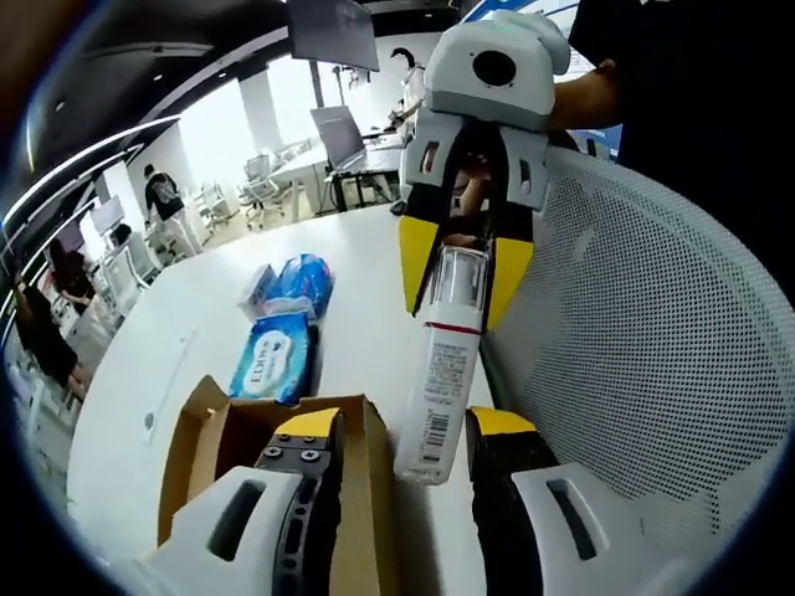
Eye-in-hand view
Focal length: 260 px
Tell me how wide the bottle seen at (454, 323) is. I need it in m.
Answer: 0.024 m
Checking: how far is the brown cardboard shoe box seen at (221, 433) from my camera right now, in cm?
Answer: 18.3 cm
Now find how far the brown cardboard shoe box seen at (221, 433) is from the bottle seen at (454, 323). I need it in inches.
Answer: 9.7 in
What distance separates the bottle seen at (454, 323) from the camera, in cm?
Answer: 12.0 cm
